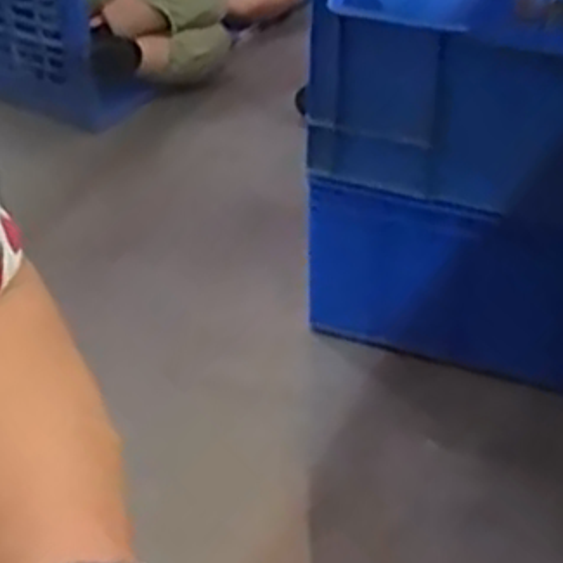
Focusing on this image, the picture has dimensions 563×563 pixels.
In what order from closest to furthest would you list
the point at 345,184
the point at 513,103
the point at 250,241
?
1. the point at 513,103
2. the point at 345,184
3. the point at 250,241

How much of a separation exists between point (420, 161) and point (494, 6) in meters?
0.368

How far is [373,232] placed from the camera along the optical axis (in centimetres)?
136.3

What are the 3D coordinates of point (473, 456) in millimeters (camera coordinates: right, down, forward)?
(223, 203, 1309)

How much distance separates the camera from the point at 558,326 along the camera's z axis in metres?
1.315

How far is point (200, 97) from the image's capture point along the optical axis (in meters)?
2.073

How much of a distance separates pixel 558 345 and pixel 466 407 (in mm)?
133

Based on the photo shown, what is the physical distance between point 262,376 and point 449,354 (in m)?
0.254

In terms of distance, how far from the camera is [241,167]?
1876 mm

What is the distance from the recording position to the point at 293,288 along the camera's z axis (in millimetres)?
1562

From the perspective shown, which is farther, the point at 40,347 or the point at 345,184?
the point at 345,184

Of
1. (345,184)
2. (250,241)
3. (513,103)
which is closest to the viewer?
(513,103)

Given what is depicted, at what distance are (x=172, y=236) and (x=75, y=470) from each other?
4.735ft

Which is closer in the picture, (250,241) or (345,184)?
(345,184)

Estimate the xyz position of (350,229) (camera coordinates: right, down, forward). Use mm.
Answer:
(85, -64, 1374)

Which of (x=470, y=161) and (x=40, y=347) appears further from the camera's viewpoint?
(x=470, y=161)

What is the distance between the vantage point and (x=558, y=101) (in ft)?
3.783

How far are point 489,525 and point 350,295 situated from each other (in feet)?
1.115

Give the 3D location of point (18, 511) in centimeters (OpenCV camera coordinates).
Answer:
(-6.7, 5.8, 29.9)

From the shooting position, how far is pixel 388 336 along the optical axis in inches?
56.22

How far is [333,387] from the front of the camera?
1.454 meters

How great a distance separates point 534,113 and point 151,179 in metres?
0.847

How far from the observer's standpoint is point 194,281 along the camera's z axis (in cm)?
164.7
